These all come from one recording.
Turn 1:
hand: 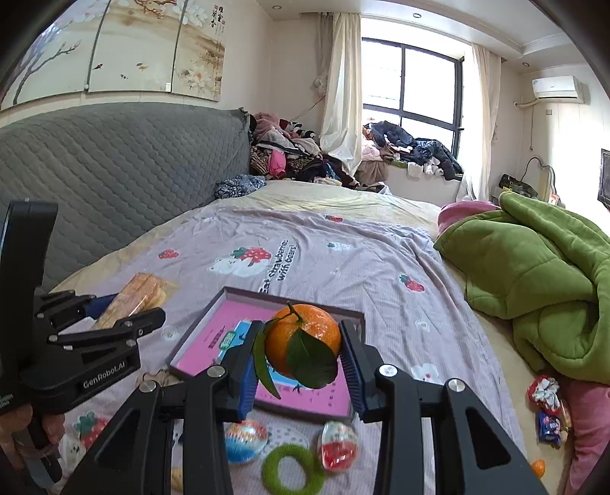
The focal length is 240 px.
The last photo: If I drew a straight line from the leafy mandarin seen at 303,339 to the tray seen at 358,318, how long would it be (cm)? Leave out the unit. 37.4
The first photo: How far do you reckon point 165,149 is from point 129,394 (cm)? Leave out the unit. 103.0
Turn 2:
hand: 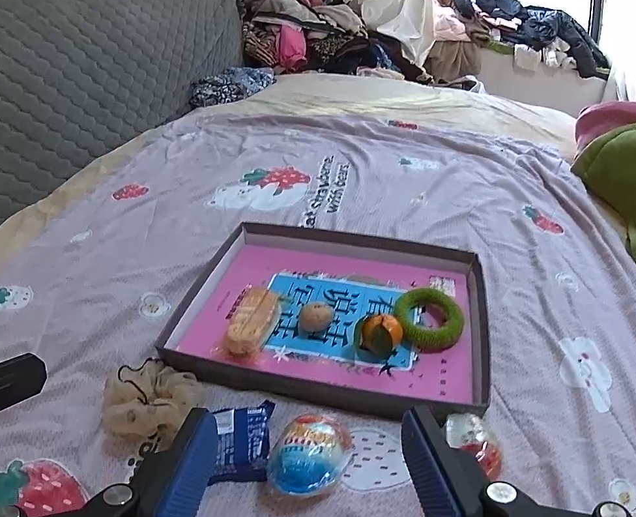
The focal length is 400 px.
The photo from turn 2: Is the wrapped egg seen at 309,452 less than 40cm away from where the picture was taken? yes
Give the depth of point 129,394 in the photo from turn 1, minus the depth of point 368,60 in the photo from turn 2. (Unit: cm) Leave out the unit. -156.5
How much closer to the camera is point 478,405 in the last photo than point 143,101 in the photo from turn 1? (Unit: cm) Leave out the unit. 47.7
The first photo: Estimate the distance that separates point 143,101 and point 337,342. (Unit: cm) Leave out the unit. 137.4
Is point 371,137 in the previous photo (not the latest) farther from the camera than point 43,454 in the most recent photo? yes
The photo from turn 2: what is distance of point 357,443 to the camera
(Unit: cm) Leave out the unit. 28.7
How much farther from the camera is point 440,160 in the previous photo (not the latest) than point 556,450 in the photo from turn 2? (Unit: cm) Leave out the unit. 196.0
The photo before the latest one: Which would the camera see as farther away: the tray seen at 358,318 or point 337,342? tray seen at 358,318
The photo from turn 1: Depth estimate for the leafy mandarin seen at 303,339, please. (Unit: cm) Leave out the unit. 9.3
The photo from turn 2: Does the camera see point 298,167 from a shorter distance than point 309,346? no
